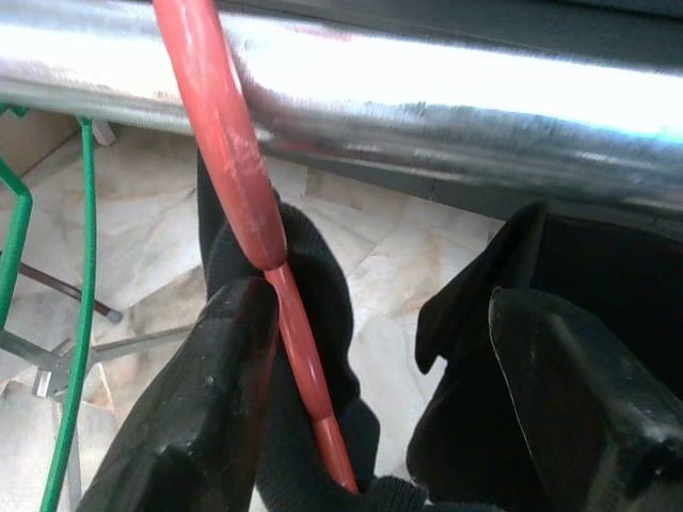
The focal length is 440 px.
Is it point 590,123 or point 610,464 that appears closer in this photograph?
point 610,464

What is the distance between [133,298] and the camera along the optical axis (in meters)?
0.977

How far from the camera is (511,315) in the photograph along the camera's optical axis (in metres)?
0.090

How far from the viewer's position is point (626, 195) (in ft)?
0.294

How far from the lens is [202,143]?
76mm

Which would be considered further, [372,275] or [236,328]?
[372,275]

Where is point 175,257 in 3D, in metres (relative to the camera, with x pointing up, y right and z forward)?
(-0.008, -0.419, 1.048)

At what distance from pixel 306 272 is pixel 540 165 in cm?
5.7

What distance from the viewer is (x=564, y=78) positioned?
8.7 centimetres

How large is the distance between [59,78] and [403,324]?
905 millimetres

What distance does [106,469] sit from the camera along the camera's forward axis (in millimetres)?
56

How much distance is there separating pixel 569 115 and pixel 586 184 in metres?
0.015

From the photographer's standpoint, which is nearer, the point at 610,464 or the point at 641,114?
the point at 610,464

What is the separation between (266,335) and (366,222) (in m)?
1.065

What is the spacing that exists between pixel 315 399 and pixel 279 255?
0.041m

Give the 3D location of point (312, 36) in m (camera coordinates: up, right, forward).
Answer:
(0.044, -0.007, 0.088)

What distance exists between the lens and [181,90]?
0.072m

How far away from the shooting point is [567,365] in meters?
0.070

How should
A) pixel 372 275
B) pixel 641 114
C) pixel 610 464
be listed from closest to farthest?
pixel 610 464
pixel 641 114
pixel 372 275

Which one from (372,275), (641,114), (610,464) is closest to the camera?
(610,464)

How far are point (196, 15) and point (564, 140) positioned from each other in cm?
7.2

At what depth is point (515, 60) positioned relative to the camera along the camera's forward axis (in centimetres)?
8.8

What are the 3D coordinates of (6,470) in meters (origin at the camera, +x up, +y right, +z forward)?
(-0.387, -0.611, 0.770)
